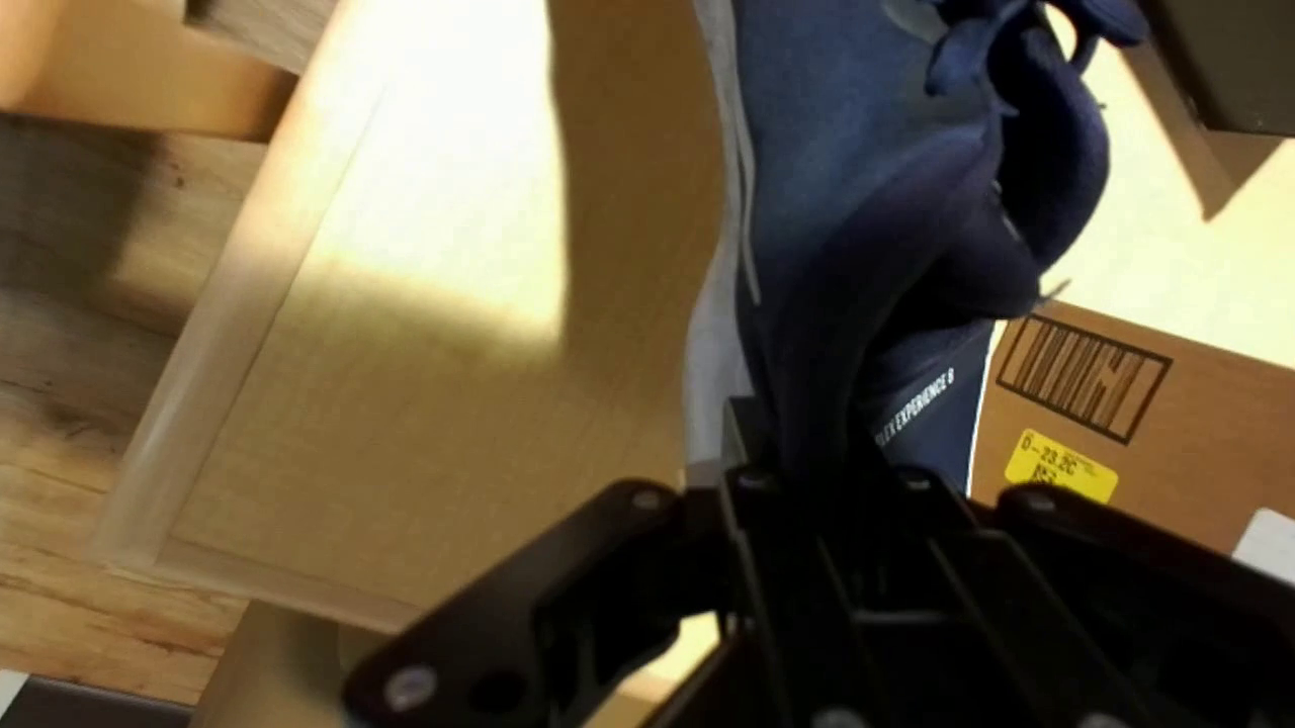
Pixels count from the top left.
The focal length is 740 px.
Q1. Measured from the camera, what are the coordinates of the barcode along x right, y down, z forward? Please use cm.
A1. (19.3, 0.4, 32.5)

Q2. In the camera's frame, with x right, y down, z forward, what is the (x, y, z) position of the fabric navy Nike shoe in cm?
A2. (3.0, -1.4, 11.7)

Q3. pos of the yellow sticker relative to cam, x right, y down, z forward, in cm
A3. (17.6, 4.2, 33.4)

